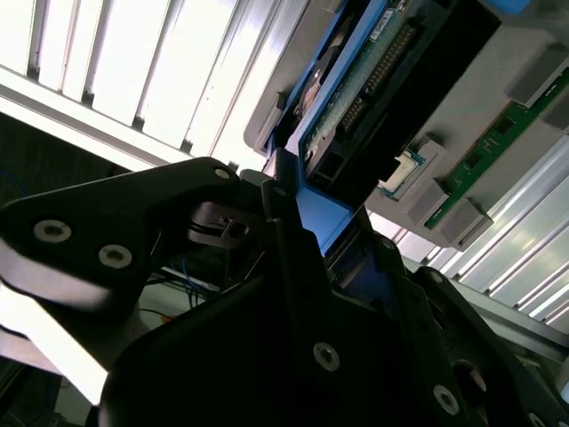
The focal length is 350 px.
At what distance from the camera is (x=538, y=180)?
0.281m

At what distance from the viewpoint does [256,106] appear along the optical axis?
0.843 feet

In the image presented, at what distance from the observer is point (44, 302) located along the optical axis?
64 mm

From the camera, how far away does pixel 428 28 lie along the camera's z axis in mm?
96

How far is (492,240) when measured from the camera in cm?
31.2

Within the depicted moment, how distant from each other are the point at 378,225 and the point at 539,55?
16.5 cm

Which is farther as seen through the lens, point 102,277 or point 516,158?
point 516,158

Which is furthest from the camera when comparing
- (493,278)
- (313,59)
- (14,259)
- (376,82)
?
(493,278)

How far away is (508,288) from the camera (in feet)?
1.119

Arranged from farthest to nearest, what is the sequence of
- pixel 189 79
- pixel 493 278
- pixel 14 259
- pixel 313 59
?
pixel 493 278
pixel 189 79
pixel 313 59
pixel 14 259

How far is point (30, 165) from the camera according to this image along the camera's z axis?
3.995 ft

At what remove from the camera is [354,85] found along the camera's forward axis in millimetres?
116

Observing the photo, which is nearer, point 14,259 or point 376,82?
point 14,259

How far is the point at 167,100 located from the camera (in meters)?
0.262

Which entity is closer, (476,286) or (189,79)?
(189,79)

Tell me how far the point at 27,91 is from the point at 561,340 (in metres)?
0.554

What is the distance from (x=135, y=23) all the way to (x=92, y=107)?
73mm

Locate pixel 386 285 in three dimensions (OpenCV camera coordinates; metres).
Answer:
(0.029, 0.021, 0.098)

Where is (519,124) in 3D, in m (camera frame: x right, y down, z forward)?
(0.157, -0.058, 0.232)

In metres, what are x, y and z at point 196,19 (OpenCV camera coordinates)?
(-0.058, -0.128, 0.233)

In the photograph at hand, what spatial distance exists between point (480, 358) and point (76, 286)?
9.9cm

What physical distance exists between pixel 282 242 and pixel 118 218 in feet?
0.124

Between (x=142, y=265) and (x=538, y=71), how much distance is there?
271 mm
